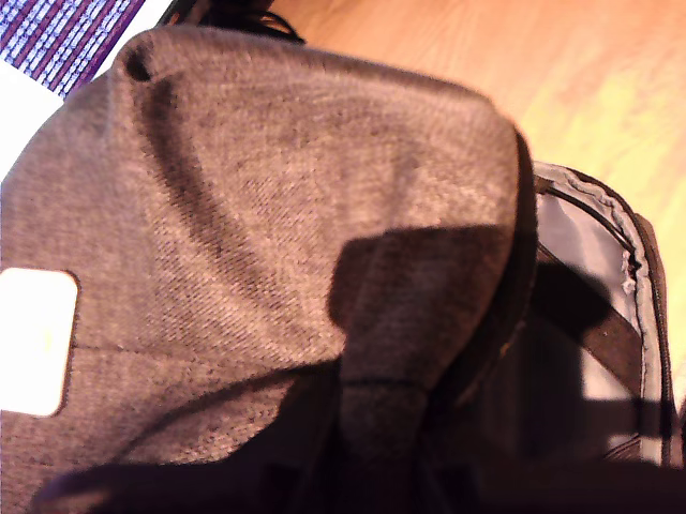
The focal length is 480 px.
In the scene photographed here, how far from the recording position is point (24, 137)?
1.356ft

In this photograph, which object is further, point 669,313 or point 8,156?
point 8,156

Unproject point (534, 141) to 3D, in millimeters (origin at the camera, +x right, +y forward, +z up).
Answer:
(149, 395, 98)

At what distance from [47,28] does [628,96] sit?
1.514ft

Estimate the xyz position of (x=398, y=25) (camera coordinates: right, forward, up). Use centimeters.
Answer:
(4.8, 49.1, 24.0)

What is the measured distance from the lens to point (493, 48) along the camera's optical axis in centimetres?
43.7

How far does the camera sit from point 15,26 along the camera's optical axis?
14.70 inches

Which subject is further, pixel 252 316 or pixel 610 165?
pixel 610 165

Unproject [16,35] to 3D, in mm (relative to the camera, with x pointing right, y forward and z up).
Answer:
(-261, 377, 178)

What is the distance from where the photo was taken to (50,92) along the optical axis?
0.412 meters

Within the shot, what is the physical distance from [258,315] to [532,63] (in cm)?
38.9

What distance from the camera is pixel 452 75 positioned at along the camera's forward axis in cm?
44.6

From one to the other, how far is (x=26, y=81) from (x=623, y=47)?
483mm

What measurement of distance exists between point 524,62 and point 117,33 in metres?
0.355

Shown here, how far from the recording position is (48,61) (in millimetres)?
401

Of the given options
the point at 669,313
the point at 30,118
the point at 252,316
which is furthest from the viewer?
the point at 30,118

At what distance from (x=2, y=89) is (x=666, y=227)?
51.4cm

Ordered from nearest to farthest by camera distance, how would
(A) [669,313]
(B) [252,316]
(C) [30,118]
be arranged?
(B) [252,316], (A) [669,313], (C) [30,118]

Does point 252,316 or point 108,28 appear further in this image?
point 108,28

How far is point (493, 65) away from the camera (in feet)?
1.416

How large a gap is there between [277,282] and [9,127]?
15.82 inches

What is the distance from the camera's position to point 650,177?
353 mm

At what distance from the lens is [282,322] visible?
12.4cm
